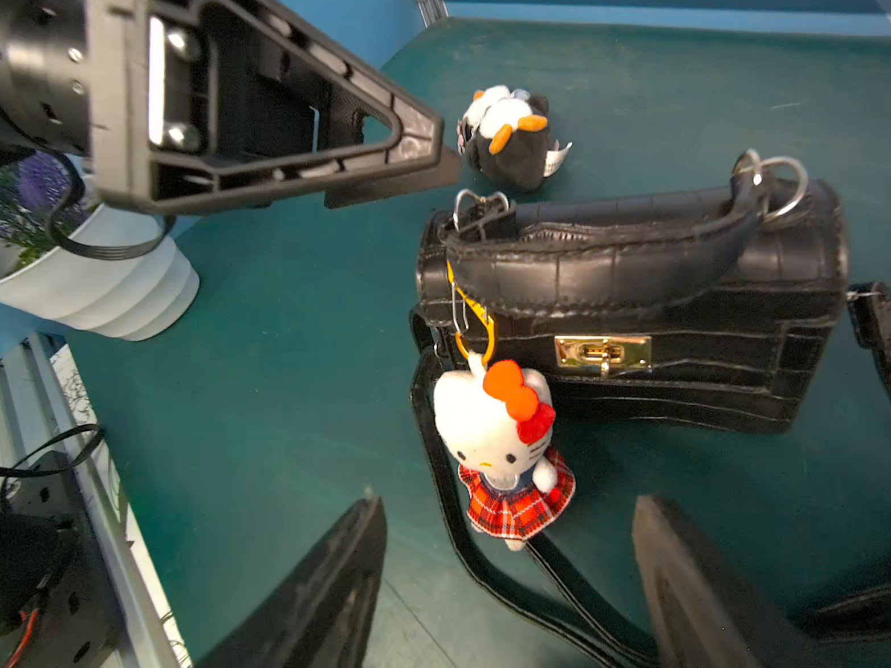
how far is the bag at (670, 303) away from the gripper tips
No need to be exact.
~7 centimetres.
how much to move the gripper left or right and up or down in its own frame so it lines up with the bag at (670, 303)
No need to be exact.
Right: 5 centimetres; up: 4 centimetres.
